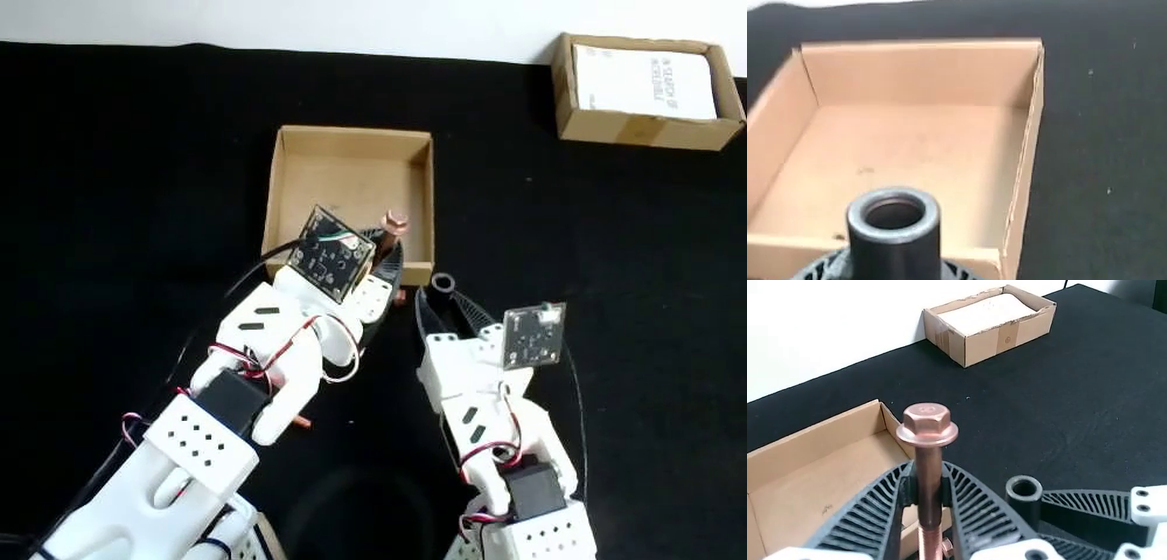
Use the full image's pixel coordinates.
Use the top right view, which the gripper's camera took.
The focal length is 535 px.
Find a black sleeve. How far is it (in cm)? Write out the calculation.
Pixel: (892, 276)
Opposite edges: (851, 277), (939, 279)
Span in the image = sqrt((939 - 851)^2 + (279 - 277)^2) = 88 px
Actual span ≈ 1.9 cm
Distance from the camera = focal length * actual span / span in the image = 535 * 1.9 / 88 = 11.6 cm
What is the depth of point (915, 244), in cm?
10.5
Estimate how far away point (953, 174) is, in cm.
28.9
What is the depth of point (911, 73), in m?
0.325
